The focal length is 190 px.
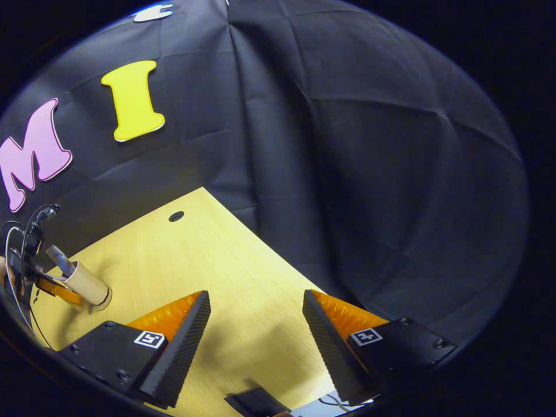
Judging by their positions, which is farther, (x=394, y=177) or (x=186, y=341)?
(x=394, y=177)

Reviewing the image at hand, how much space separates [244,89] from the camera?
0.484 m

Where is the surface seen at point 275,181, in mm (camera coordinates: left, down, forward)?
(6, -102, 617)

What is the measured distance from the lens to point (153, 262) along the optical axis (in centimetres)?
33.4

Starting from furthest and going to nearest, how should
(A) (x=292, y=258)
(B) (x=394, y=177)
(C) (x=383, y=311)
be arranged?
1. (A) (x=292, y=258)
2. (C) (x=383, y=311)
3. (B) (x=394, y=177)

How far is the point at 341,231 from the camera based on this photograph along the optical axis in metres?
0.545

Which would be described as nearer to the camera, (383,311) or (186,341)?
(186,341)

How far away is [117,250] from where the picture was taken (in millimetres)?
382

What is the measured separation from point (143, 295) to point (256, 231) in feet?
1.919

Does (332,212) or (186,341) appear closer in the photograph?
(186,341)

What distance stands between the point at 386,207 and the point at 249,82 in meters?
0.563

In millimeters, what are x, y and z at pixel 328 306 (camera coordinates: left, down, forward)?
(-39, 77, 113)

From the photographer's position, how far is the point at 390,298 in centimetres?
47.2

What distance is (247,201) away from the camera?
0.740 m

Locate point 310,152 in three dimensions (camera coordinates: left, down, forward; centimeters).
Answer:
(-9.8, -18.2, 51.5)

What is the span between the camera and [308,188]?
0.587 m

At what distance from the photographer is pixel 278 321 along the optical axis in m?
0.205

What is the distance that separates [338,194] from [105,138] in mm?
702

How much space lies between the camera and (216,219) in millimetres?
453

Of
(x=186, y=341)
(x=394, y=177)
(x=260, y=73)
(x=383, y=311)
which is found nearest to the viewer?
(x=186, y=341)

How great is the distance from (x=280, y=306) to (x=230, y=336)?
8.4 cm

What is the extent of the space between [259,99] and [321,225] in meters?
0.511

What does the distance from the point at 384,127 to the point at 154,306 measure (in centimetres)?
59.5
